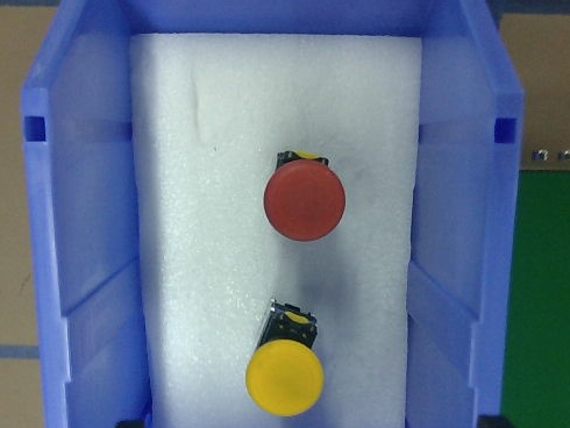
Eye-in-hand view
In this image, is the point at x=393, y=8 over 20 cm away from the camera?
Options: No | Yes
-> Yes
In this image, is the point at x=408, y=406 over 20 cm away from the camera?
Options: No | Yes
-> Yes
In this image, is the point at x=276, y=352 over 11 cm away from the camera?
Options: Yes | No
-> Yes
In this image, is the point at x=401, y=21 over 20 cm away from the camera?
Options: Yes | No
-> Yes
